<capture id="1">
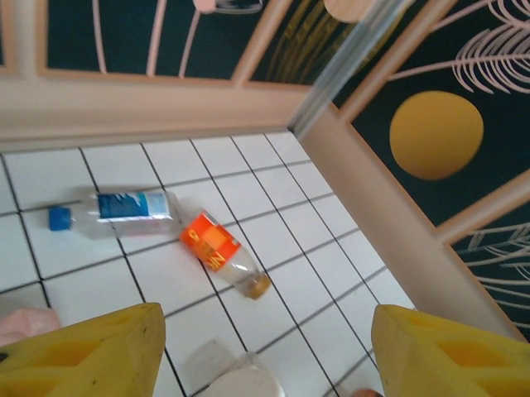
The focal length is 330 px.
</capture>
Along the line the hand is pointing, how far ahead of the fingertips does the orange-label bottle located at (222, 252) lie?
0.315 metres forward.
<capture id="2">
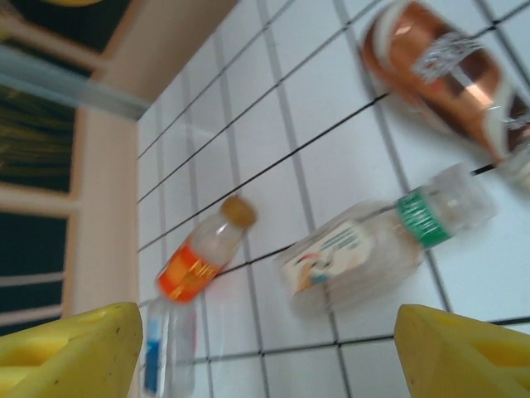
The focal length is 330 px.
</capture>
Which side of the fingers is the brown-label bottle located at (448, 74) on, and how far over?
I'd say 0.116 metres right.
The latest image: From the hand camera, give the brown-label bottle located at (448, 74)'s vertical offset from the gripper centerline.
Should be 0.052 metres up.
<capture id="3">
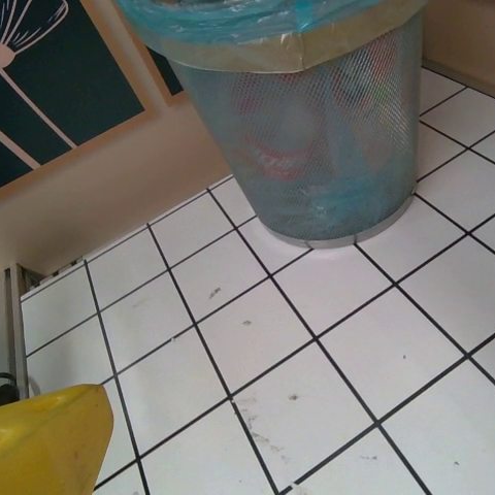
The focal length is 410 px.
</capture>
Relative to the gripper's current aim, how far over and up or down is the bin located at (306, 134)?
The move is 0.006 metres right and 0.010 metres up.
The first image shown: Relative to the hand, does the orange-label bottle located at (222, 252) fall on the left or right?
Left, no doubt.
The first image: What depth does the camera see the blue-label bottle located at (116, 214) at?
Approximately 0.421 metres.
